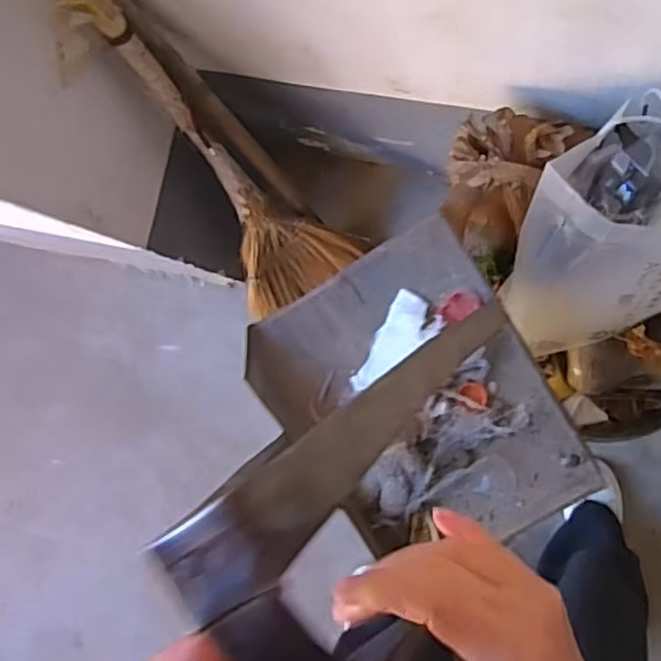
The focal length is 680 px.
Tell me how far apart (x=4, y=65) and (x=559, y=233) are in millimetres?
571

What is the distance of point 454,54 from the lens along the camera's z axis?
0.74 meters

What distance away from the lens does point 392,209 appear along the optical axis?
1.31 m

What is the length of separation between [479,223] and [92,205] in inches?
18.53

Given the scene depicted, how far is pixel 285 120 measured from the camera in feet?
3.65

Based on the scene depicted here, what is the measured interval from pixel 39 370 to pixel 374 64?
94.9 centimetres

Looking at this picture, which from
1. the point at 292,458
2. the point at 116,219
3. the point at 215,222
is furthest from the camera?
the point at 215,222

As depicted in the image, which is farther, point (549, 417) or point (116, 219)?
point (116, 219)

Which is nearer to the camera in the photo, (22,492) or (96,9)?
(96,9)

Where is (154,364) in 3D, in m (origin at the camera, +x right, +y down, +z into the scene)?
(-0.330, 0.055, 1.378)

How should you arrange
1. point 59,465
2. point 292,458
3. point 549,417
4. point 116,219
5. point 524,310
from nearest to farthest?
point 292,458 → point 549,417 → point 524,310 → point 116,219 → point 59,465

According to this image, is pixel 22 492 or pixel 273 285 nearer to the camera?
pixel 273 285

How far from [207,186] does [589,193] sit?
0.61 metres

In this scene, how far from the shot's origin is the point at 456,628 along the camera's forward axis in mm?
257

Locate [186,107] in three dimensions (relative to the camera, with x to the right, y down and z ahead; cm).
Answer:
(-18.0, -28.8, 86.6)

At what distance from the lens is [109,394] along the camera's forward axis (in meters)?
1.39

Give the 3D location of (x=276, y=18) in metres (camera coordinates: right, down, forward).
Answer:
(-0.065, -0.385, 0.806)

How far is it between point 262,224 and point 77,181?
1.115 ft

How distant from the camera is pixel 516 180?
69.6cm

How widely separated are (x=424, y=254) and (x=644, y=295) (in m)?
0.23

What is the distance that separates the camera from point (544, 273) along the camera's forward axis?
26.66 inches

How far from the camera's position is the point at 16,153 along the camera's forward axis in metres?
0.74

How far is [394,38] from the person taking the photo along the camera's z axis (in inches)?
30.13
